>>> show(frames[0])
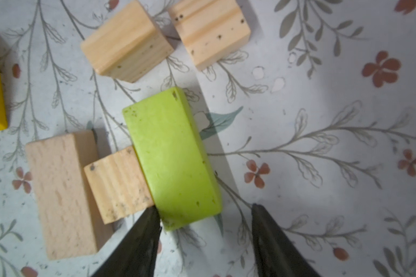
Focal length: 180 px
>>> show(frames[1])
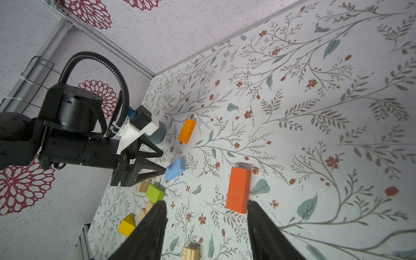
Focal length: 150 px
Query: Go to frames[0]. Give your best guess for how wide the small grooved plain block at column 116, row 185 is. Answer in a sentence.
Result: The small grooved plain block at column 116, row 185 is approximately 2.8 cm in width.
